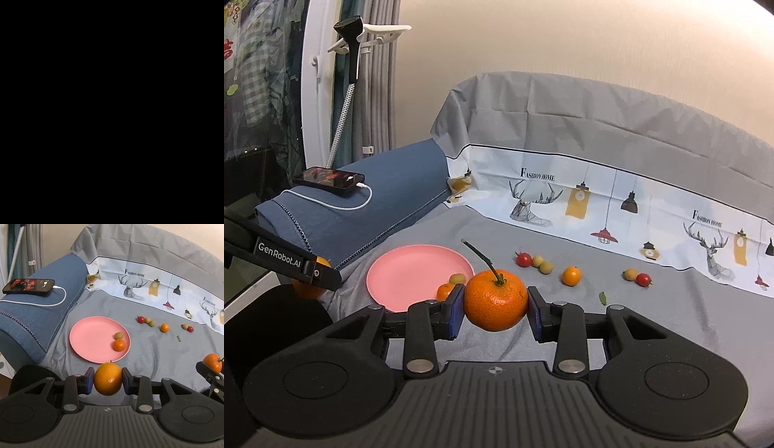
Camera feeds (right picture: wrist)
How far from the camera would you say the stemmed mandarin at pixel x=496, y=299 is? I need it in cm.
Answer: Close to 12.2 centimeters.
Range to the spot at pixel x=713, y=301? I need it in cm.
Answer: Roughly 42.7 centimeters.
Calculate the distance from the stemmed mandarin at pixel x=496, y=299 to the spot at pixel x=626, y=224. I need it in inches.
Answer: That's roughly 27.5 inches.
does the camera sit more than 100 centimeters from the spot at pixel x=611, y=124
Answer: No
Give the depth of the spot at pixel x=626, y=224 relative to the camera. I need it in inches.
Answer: That's 27.6 inches.
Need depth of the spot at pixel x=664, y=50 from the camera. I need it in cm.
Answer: About 61.6 centimeters.
